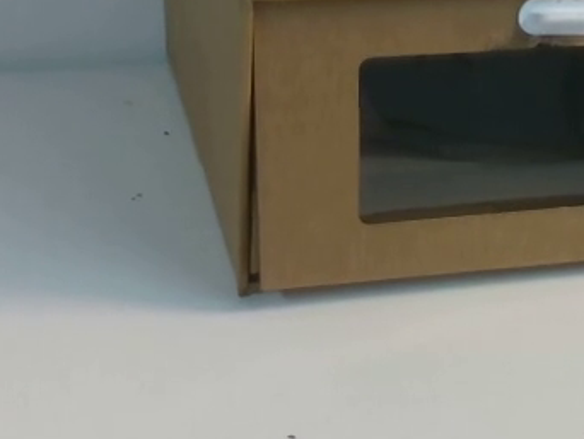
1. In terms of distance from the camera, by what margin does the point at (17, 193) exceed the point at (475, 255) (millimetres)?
74
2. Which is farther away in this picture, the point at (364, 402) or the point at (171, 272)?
point at (171, 272)
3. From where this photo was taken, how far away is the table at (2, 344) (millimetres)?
436
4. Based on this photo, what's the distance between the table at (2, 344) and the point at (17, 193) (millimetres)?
142
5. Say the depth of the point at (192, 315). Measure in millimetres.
460
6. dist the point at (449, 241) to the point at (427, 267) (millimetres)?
16
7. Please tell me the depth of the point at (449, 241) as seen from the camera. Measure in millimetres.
478
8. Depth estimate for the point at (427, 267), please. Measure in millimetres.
480
